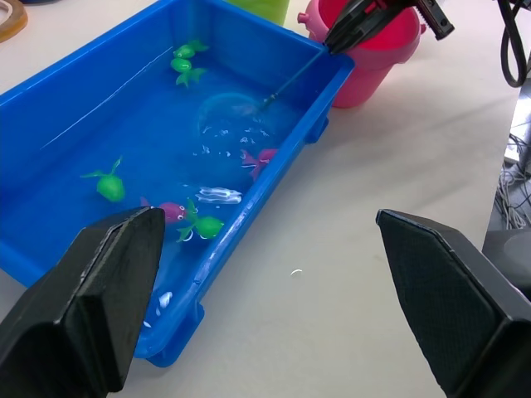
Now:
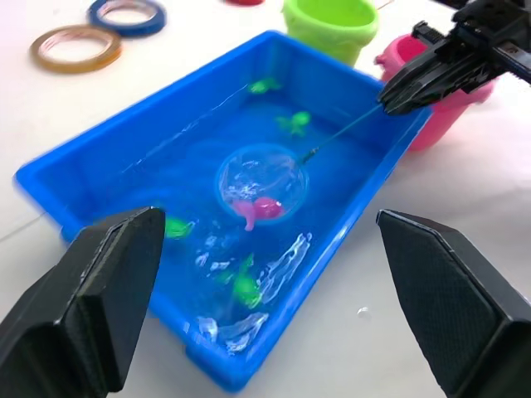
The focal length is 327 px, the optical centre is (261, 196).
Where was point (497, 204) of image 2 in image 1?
[425, 156]
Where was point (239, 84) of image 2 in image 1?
[162, 46]
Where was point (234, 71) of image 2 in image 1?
[152, 34]
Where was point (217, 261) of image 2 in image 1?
hidden
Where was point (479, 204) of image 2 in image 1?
[409, 157]
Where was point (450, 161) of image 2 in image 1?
[382, 117]
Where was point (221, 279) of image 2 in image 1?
hidden
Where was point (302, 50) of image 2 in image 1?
[225, 8]
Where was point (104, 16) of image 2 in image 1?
out of view
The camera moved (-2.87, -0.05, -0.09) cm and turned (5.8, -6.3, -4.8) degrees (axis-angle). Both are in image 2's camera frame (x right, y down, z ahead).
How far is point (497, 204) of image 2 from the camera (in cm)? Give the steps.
In image 1: (425, 156)
Lens distortion: too large to triangulate
Depth ~ 34.8 cm
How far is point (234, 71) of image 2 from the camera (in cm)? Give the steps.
In image 1: (152, 34)
Lens distortion: small
Without the rotation = (152, 34) rotated by (-5.8, 6.3, 4.8) degrees = (206, 71)
Disparity in x = 206 - 234 = -28 px
Pixels from centre = 206 - 261 = -55 px
Depth = (focal length * move right - pixels from centre * move ahead) / disparity = (327 * (-2.87) - (-55) * (-0.09)) / (-28) = (-938.49 - 4.95) / (-28) = -943.44 / (-28) = 33.7 cm
